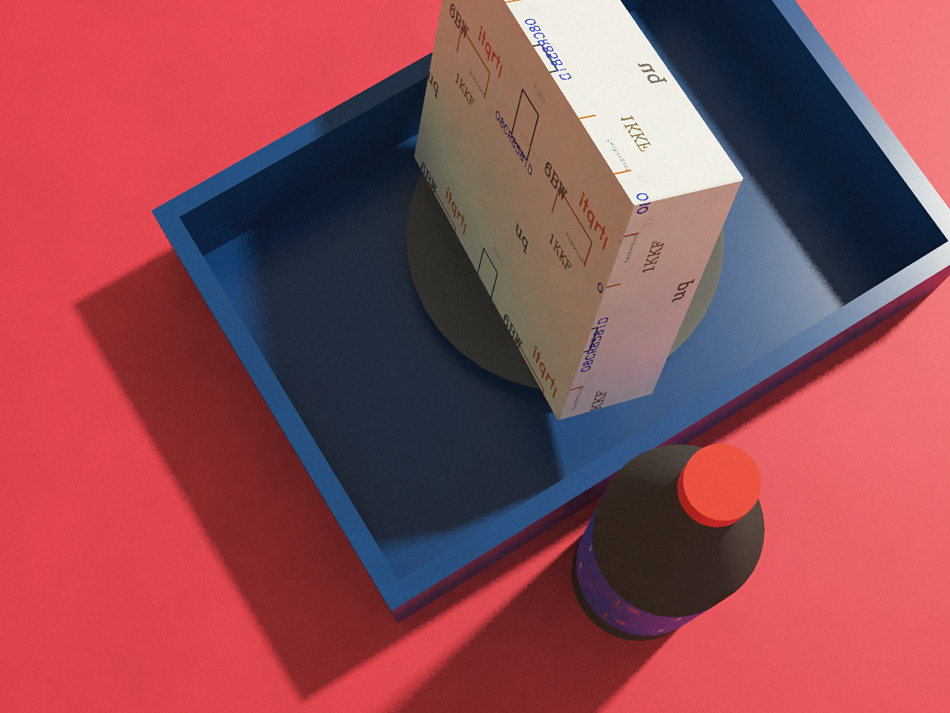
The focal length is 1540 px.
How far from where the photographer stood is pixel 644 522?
2.188 feet

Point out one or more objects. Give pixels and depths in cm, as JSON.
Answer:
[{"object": "box", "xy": [573, 187], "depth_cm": 73.1}]

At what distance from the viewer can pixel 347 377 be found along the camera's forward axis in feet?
2.983

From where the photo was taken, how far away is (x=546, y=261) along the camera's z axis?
2.553 feet

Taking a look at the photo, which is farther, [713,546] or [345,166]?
[345,166]

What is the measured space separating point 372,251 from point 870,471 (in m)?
0.322

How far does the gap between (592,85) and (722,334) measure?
0.243 metres

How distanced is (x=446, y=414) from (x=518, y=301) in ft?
0.361

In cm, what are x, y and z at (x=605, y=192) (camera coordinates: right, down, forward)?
(5.9, -7.5, 70.3)

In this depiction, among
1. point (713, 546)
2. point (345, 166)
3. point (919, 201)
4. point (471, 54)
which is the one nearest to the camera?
point (713, 546)

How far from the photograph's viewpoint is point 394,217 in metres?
0.935

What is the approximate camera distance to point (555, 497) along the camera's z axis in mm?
819

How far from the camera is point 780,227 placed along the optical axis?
3.066ft

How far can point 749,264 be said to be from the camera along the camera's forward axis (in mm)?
928

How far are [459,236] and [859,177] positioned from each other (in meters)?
0.243

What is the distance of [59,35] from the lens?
96.7cm

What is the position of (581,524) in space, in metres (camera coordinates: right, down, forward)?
(0.062, 0.097, 0.891)

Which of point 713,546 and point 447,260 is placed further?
point 447,260
